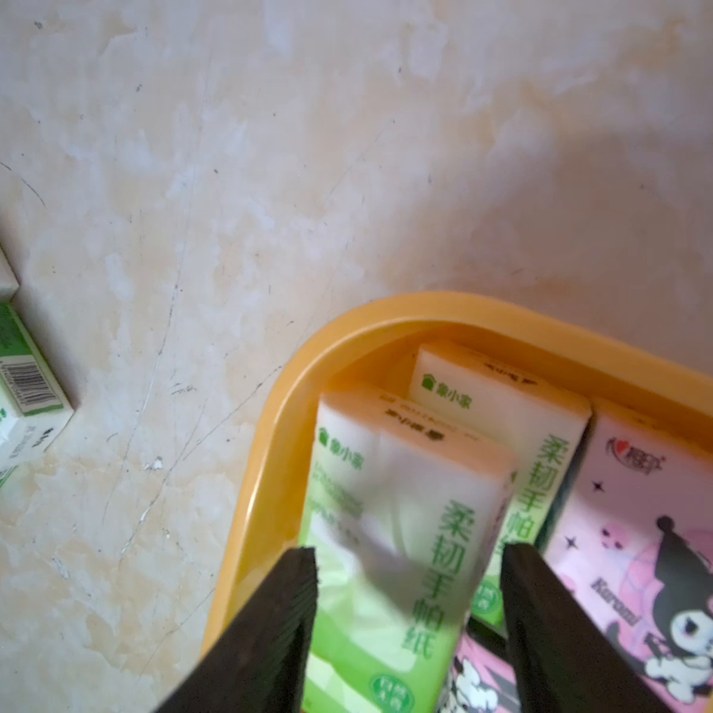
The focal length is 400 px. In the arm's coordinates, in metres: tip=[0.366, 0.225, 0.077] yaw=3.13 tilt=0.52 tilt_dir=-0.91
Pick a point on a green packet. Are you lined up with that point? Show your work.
Green packet: pixel (385, 526)
Spot straight below the gripper: (404, 575)
Error right in the picture ≈ -0.005 m
Error up in the picture ≈ 0.012 m
Picture right, in the arm's axes = (cos(yaw), sin(yaw)) = (cos(3.13), sin(3.13)) = (-1.000, 0.012)
Picture up, in the arm's axes = (-sin(yaw), cos(yaw)) = (-0.012, -1.000)
Move = error right × picture right + error up × picture up = -0.005 × (-1.000, 0.012) + 0.012 × (-0.012, -1.000) = (0.005, -0.012) m
Goal = tip + move = (0.366, 0.225) + (0.005, -0.012) = (0.371, 0.213) m
Distance to move = √(0.005² + (-0.012)²) = 0.013 m
Lined up (within 0.02 m)? 0.013 < 0.02, so yes
